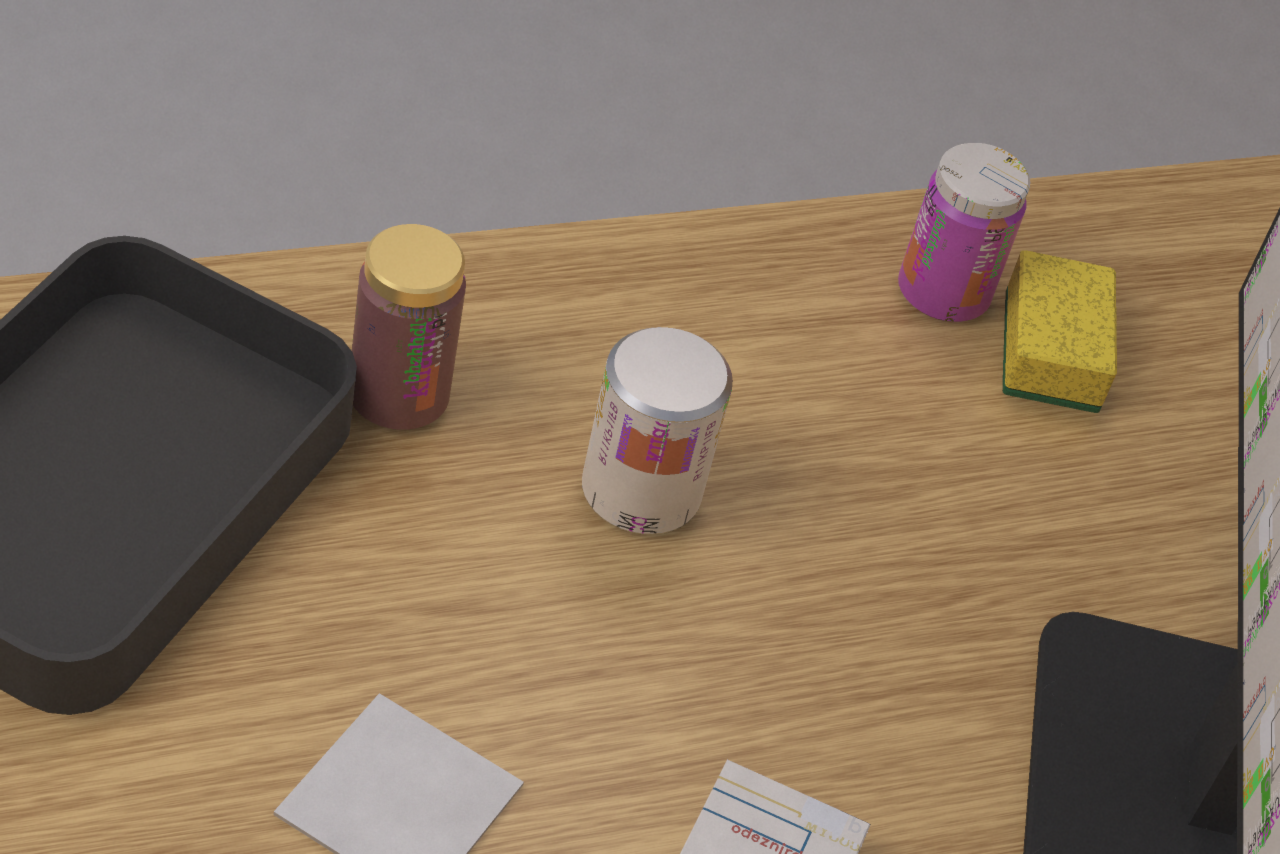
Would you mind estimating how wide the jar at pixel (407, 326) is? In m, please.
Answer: 0.06 metres
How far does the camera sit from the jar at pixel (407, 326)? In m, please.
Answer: 1.41 metres
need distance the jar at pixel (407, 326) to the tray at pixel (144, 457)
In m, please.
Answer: 0.18 metres
